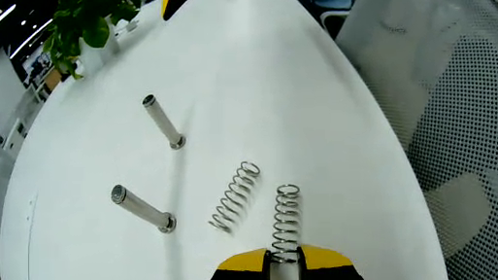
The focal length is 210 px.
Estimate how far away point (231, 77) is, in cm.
23.4
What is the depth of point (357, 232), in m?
0.125
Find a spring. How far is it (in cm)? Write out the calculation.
Position in the image: (285, 234)
Edge pixels: (274, 223), (298, 224)
Apparent span = √((298 - 274)² + (224 - 223)²) = 24 px
Physical span ≈ 1.6 cm
Depth = focal length × physical span / apparent span = 210 × 1.6 / 24 = 14.0 cm
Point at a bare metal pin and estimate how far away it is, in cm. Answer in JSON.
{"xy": [121, 195], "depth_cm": 9.1}
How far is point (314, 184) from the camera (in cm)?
14.9
